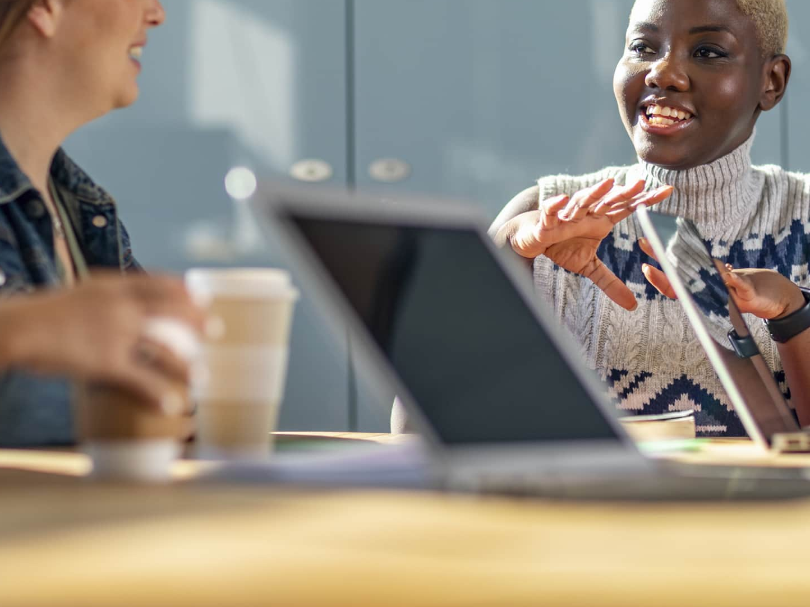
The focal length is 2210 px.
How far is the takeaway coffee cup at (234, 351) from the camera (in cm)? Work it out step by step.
Endpoints: (240, 268), (240, 455)
Real size ~ 12.5 cm
Size in pixels = 455 - 268 = 187 px
Depth = focal length * real size / size in pixels = 2210 * 12.5 / 187 = 147.7 cm
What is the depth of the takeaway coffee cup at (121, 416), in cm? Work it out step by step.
Endpoints: (154, 319), (119, 480)
Real size ~ 9.2 cm
Size in pixels = sqrt((154 - 119)**2 + (480 - 319)**2) = 165 px
Depth = focal length * real size / size in pixels = 2210 * 9.2 / 165 = 123.2 cm
